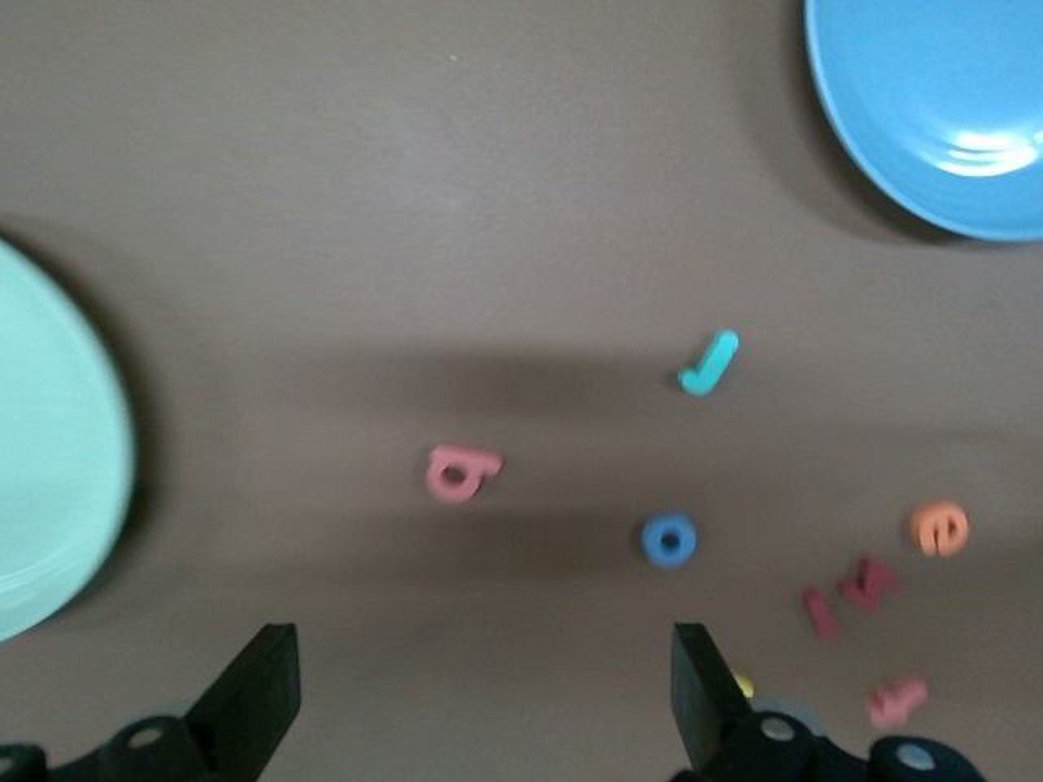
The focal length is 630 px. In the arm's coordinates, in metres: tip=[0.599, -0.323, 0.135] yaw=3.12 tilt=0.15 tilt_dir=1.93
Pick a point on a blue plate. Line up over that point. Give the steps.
Blue plate: at (929, 82)
Spot straight below the gripper: (487, 465)
Offset right in the image ≈ 0.202 m
Offset up in the image ≈ 0.168 m
Image right, in the arm's axes = (cos(yaw), sin(yaw)) = (cos(3.12), sin(3.12)) = (-1.000, 0.022)
Image up, in the arm's axes = (-sin(yaw), cos(yaw)) = (-0.022, -1.000)
Move = offset right × image right + offset up × image up = 0.202 × (-1.000, 0.022) + 0.168 × (-0.022, -1.000) = (-0.206, -0.164) m
Goal = tip + move = (0.599, -0.323) + (-0.206, -0.164) = (0.393, -0.487) m
Length of the move = √((-0.206)² + (-0.164)²) = 0.263 m
Lined up to begin with (within 0.02 m)? 0.263 ≥ 0.02, so no
